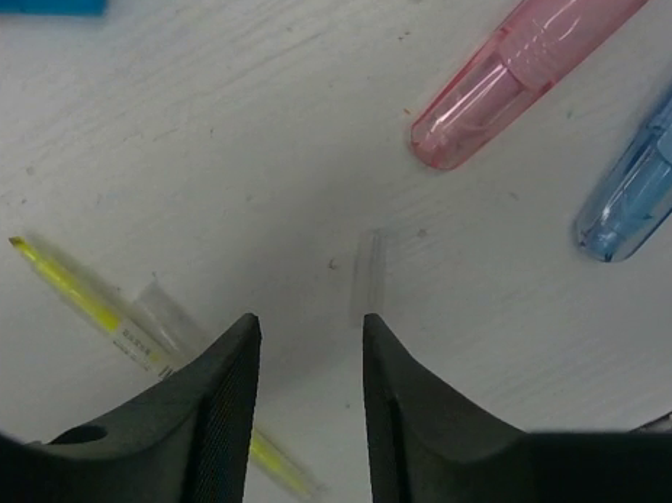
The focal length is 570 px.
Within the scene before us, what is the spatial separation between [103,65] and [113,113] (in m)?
0.015

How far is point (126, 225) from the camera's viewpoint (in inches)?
7.56

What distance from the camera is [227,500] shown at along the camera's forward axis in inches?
4.47

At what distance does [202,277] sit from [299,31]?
8.8cm

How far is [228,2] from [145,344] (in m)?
0.119

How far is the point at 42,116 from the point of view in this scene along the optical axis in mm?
183

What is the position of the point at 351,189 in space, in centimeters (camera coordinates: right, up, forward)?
(0.5, 2.1, 19.1)

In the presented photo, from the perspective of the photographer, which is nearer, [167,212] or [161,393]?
[161,393]

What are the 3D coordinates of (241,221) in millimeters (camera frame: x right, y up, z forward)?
(-32, 10, 193)

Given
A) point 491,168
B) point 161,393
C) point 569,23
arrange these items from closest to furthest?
1. point 161,393
2. point 569,23
3. point 491,168

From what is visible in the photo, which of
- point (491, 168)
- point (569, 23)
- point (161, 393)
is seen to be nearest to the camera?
point (161, 393)

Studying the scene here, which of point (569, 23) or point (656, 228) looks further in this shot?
point (656, 228)

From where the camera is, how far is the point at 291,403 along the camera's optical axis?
20.8 centimetres

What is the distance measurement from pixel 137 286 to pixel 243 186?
52mm

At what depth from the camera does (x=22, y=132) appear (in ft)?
0.605

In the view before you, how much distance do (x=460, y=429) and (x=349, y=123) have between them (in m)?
0.127

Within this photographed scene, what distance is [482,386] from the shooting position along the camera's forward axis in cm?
20.8

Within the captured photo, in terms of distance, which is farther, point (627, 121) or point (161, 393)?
point (627, 121)

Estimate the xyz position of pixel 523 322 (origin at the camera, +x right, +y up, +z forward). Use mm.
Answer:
(67, -26, 202)

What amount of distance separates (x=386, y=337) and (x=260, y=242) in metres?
0.077

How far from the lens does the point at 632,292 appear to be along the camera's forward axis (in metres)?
0.200

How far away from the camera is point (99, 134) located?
0.607ft

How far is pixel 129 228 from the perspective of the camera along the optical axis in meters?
0.192
